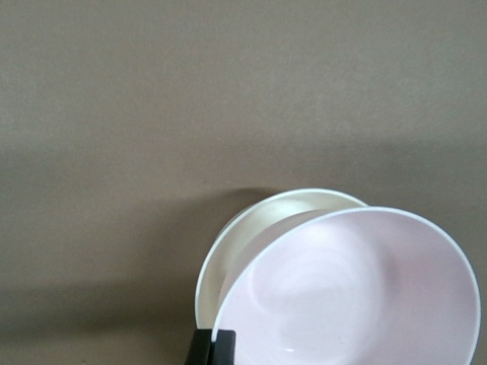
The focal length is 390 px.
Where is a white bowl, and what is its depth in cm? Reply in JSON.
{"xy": [355, 307], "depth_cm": 19.2}
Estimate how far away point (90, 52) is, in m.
0.200
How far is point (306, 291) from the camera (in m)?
0.190
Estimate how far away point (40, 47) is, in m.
0.195
